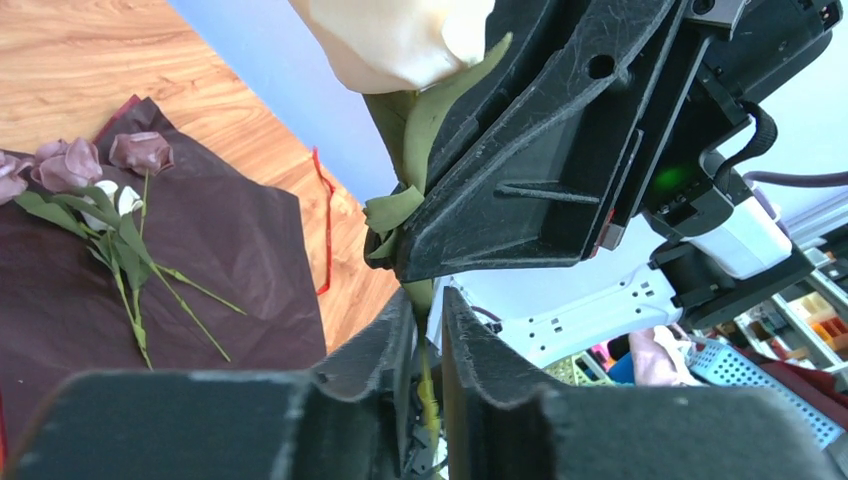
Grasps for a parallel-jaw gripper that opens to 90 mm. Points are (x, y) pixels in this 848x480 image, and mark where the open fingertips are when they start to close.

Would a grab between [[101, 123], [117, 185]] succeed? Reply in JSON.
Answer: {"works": false, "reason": "slips"}

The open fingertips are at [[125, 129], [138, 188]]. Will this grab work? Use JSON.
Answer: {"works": true}

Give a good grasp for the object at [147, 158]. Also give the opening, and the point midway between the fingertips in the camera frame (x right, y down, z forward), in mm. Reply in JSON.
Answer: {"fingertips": [[96, 124], [177, 188]], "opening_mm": 88, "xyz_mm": [-287, -85, 419]}

